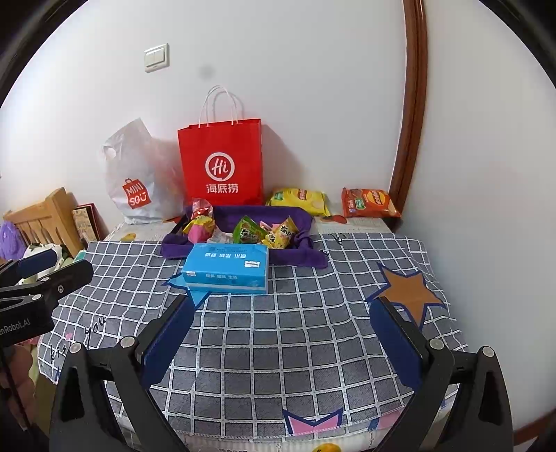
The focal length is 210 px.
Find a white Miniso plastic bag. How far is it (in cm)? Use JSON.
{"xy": [139, 177], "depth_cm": 48.8}
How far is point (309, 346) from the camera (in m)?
0.291
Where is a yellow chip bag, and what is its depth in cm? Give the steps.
Location: (299, 201)
Endpoints: (269, 198), (327, 205)
Apparent size = sqrt((327 - 269)**2 + (205 - 198)**2) = 58 px
True size ~ 17.7 cm
Depth = focal length * true size / apparent size = 210 * 17.7 / 58 = 64.1 cm
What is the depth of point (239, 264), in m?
0.366
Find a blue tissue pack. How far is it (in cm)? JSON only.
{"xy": [226, 267], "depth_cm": 36.0}
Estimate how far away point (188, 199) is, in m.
0.633
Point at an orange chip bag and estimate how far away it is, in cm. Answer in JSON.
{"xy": [368, 203], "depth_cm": 63.9}
